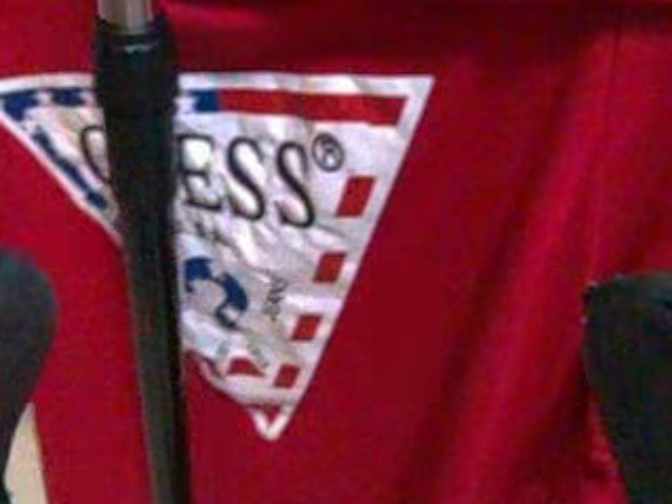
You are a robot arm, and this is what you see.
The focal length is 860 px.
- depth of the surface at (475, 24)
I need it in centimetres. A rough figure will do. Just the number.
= 26
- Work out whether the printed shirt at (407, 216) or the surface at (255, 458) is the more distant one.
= surface at (255, 458)
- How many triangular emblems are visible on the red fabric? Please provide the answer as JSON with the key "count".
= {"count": 1}
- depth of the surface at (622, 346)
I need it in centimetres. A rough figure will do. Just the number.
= 10
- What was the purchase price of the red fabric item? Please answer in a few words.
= The photograph does not show this.
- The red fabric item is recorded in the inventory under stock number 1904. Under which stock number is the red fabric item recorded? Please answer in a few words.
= Stock number 1904.
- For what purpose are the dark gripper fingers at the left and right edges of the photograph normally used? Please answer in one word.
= Grasping
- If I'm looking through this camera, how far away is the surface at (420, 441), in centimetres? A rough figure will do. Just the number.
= 39
